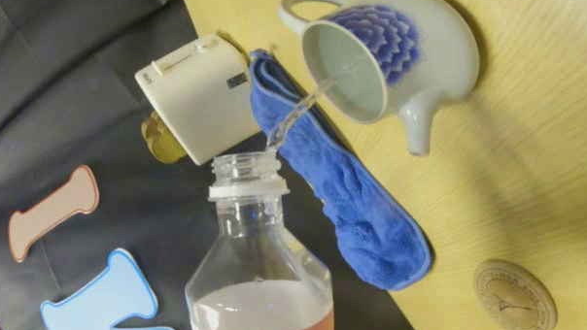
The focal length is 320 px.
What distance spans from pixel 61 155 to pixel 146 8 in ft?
1.303

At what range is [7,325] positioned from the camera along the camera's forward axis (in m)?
0.364

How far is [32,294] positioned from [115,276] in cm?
22.4

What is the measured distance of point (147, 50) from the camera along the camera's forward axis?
54.6 cm

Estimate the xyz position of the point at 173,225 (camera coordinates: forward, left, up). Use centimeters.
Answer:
(49.3, 20.5, -11.4)

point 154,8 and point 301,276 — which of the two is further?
point 154,8

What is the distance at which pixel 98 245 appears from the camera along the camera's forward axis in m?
0.465

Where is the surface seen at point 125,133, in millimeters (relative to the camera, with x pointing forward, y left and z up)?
(530, 314, 80)

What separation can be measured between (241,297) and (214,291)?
1.1 centimetres

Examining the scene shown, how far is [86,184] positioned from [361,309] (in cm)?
56.3

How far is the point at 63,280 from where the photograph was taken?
427 mm

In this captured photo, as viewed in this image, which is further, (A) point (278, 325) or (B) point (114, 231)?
(B) point (114, 231)

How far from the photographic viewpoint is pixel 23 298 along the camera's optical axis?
1.302ft

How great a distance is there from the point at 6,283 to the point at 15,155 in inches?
12.64

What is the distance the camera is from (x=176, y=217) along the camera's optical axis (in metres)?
0.498

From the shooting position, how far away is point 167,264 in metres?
0.465

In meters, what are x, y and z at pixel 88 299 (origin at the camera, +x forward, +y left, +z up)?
(0.417, 0.367, -0.262)

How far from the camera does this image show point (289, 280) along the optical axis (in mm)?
96

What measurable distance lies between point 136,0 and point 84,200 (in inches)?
19.74

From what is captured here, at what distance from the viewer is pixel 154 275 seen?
45.6 centimetres

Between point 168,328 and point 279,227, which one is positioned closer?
point 279,227
